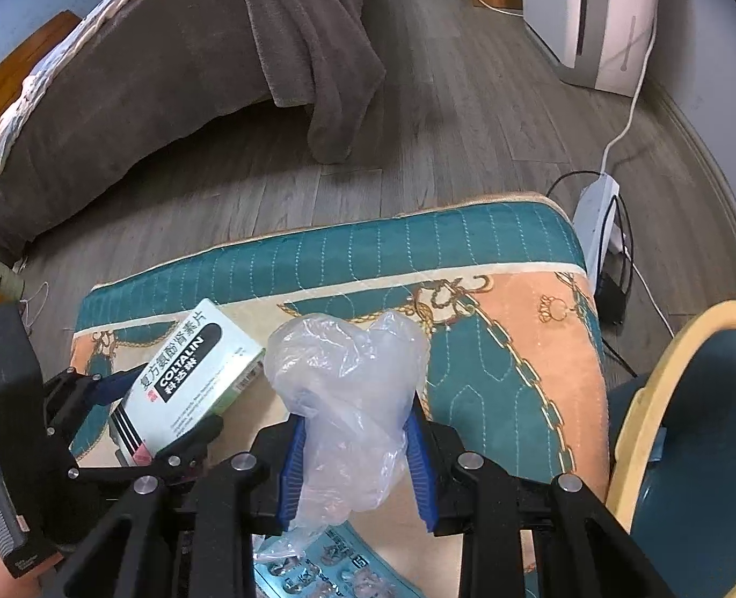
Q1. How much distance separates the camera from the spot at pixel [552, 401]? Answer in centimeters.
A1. That's 16.0 centimeters.

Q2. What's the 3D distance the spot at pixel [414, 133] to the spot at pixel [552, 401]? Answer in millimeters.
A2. Roughly 581 millimeters in a straight line.

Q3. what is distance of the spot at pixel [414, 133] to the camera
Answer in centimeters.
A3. The depth is 59.3 centimeters.

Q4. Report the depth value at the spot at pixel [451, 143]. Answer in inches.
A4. Close to 22.2 inches.

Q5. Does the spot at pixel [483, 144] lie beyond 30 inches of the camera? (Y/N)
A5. N

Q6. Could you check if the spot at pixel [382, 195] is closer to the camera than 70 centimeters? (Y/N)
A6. Y

